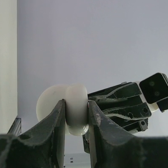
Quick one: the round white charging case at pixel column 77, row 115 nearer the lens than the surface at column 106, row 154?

No

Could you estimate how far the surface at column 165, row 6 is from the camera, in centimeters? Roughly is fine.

83 centimeters

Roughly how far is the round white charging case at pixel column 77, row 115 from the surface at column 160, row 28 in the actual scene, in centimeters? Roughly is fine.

87 centimeters

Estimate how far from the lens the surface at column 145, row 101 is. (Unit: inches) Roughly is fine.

11 inches

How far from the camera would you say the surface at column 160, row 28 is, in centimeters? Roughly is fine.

85 centimeters

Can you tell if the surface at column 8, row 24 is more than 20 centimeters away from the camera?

Yes

